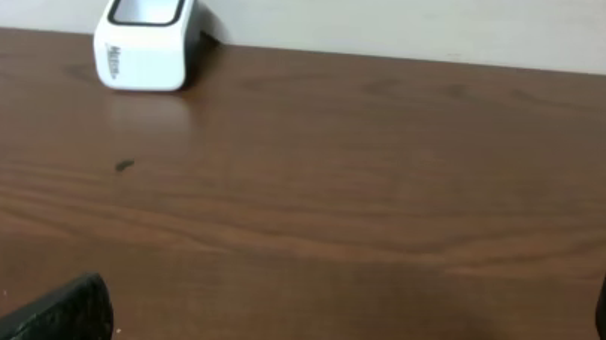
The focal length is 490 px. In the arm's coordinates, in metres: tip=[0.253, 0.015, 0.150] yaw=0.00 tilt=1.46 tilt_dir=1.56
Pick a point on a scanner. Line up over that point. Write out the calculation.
Scanner: pixel (147, 33)
Going straight down, the gripper lands: below the image
Error right in the image ≈ -0.189 m
Error up in the image ≈ 0.389 m
Image right, in the arm's axes = (cos(yaw), sin(yaw)) = (cos(0.00), sin(0.00)) = (1.000, 0.000)
Image up, in the arm's axes = (-sin(yaw), cos(yaw)) = (0.000, 1.000)
Move = error right × image right + error up × image up = -0.189 × (1.000, 0.000) + 0.389 × (0.000, 1.000) = (-0.189, 0.389) m
Goal = tip + move = (0.253, 0.015) + (-0.189, 0.389) = (0.064, 0.404) m
Length of the move = √((-0.189)² + 0.389²) = 0.432 m
Lined up already (within 0.02 m)? 0.432 ≥ 0.02, so no
